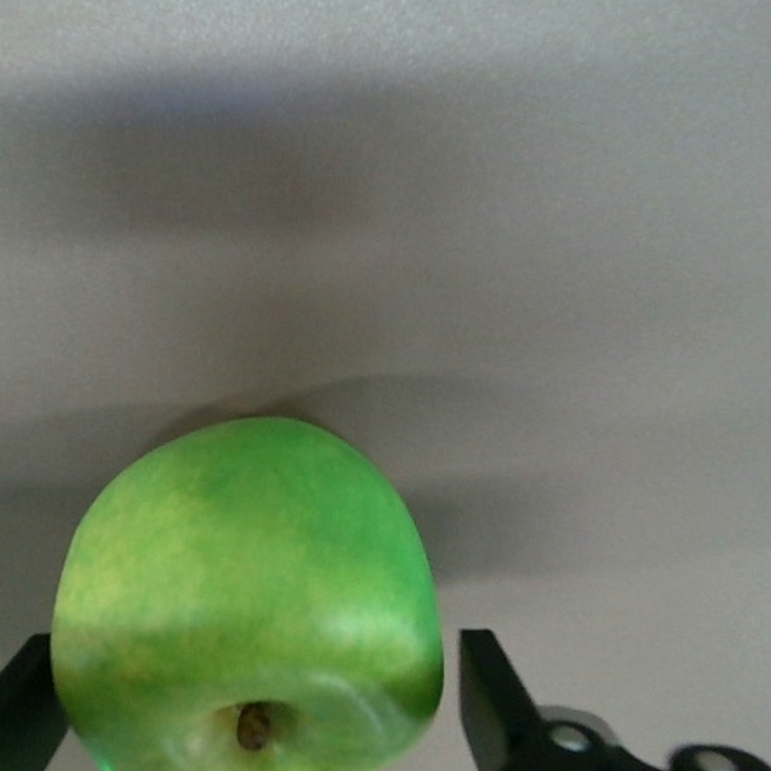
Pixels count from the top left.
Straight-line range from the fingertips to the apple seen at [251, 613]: 5.9 centimeters.
